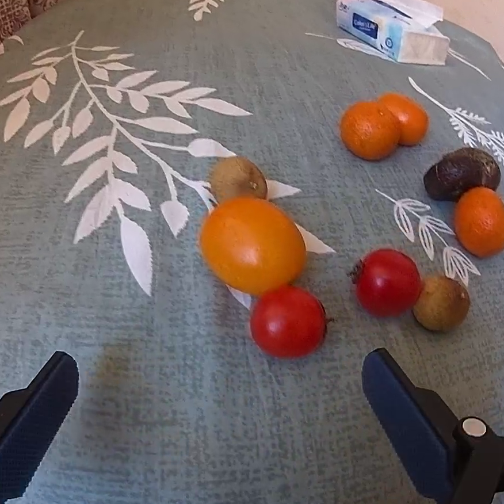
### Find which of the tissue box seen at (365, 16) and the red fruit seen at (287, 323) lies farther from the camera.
tissue box

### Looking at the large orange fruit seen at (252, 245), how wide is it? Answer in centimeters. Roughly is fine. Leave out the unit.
4

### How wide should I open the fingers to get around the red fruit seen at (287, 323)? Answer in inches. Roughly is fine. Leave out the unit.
1

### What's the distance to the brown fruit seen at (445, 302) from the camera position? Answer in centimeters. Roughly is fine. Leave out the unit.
13

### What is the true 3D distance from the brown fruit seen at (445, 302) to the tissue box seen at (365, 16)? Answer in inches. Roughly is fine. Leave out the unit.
14

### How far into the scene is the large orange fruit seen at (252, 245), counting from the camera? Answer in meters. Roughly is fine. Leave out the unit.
0.13

